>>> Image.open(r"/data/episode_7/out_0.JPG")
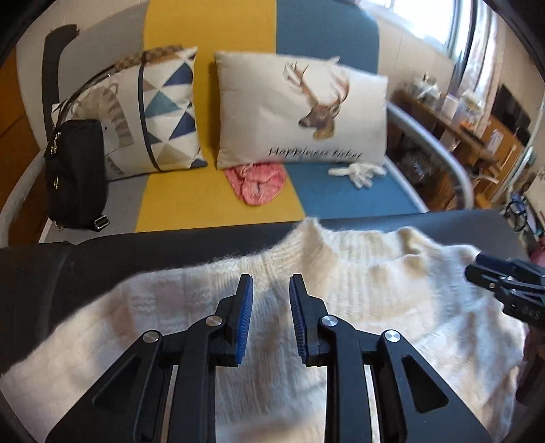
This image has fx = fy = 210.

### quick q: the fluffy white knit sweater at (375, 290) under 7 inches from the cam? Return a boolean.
true

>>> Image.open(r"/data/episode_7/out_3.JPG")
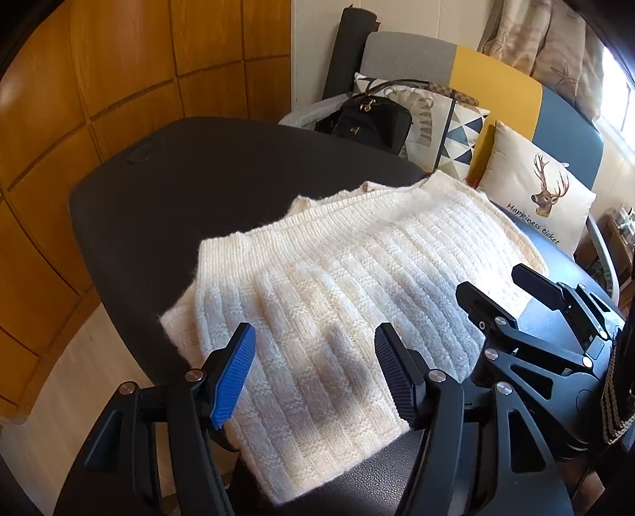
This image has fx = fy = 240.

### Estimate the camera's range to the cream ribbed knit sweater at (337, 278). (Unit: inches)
Estimated at 8.8 inches.

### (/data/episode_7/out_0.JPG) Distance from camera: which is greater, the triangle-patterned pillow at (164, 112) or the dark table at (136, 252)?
The triangle-patterned pillow is farther.

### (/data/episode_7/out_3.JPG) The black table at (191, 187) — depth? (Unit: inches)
Somewhere near 15.3 inches.

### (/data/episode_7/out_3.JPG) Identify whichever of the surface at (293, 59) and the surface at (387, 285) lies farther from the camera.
I think the surface at (293, 59).

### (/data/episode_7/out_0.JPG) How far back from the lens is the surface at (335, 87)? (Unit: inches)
The depth is 16.8 inches.

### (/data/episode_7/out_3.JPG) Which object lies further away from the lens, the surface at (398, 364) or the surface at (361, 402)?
The surface at (361, 402) is more distant.

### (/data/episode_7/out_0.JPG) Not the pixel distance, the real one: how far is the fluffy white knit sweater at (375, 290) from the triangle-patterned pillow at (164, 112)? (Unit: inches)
19.9 inches or so.

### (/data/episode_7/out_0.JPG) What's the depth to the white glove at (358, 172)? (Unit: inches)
Its depth is about 21.2 inches.

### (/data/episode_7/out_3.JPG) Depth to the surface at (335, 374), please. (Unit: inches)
I'd estimate 6.8 inches.

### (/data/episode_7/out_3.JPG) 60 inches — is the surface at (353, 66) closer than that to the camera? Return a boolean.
true

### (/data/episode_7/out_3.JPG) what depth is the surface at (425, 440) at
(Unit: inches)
The camera is 2.1 inches from the surface at (425, 440).

